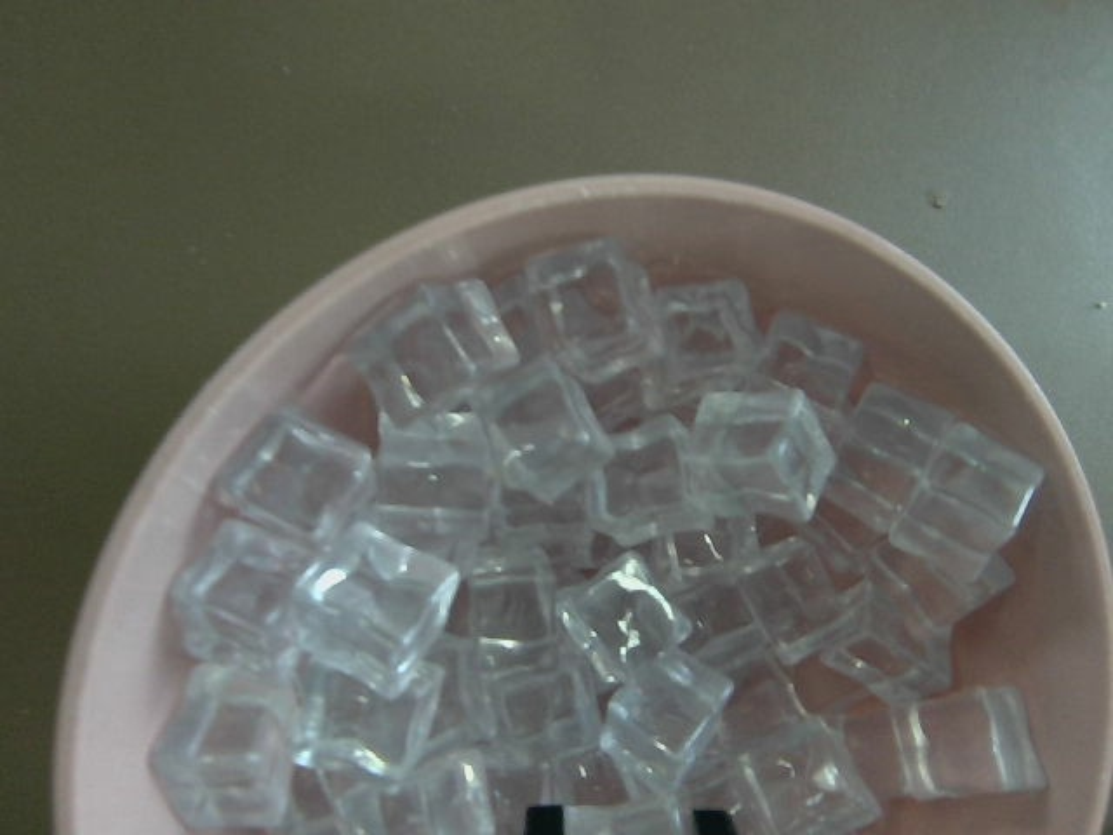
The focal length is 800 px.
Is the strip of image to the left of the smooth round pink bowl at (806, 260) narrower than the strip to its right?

no

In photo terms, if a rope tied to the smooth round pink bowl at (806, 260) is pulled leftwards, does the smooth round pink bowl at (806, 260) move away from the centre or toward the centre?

toward the centre

